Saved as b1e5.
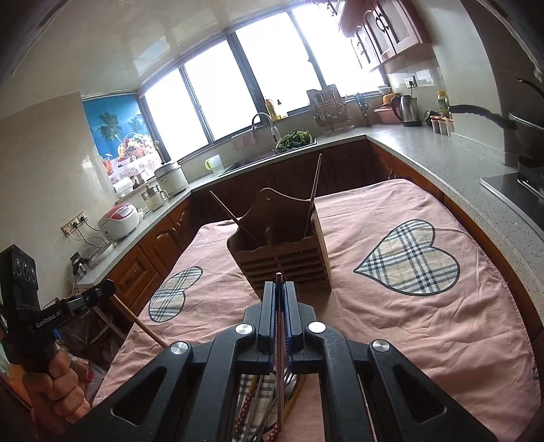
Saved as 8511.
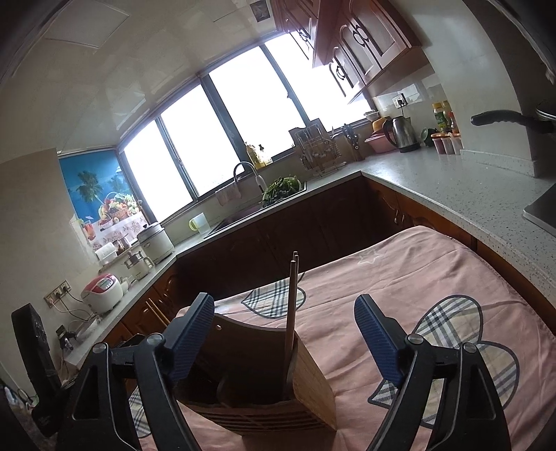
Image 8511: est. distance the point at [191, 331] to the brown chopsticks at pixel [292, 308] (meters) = 0.10
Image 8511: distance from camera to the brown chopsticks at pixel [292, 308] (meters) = 0.17
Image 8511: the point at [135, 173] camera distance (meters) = 2.07
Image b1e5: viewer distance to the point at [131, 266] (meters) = 1.01
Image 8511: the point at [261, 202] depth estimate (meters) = 1.67
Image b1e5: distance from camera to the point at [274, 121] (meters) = 1.74
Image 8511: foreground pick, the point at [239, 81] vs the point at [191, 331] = point at [191, 331]
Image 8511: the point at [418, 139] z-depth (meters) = 1.06
